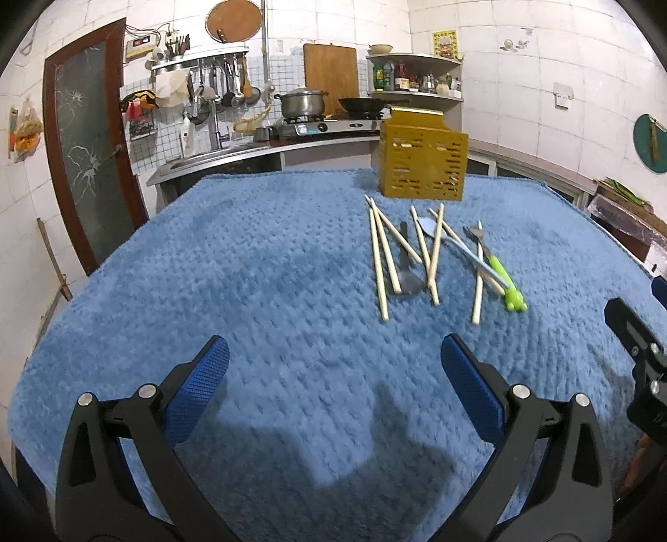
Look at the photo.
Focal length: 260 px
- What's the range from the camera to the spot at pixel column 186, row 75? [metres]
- It's roughly 0.943 metres from the lens.
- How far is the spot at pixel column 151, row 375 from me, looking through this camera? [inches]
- It's roughly 6.0 inches from the lens.
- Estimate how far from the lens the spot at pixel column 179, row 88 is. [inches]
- It's about 37.7 inches away.
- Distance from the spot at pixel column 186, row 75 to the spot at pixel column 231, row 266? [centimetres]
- 141.6 centimetres
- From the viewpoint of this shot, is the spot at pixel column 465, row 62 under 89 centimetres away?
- No
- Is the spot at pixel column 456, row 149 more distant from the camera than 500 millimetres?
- No
